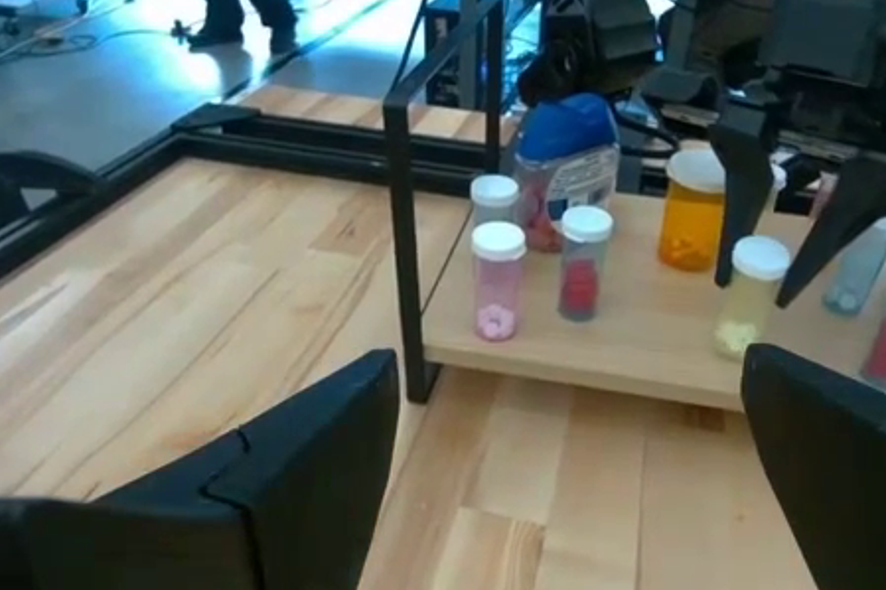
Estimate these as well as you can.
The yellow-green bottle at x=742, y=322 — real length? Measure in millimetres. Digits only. 68
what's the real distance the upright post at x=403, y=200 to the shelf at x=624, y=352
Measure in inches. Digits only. 5.7
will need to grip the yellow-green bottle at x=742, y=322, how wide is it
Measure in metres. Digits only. 0.026
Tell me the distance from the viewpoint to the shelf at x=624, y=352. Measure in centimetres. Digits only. 34.4
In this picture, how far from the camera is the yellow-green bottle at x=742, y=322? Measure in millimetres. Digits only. 330
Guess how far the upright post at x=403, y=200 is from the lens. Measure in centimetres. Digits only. 29.2
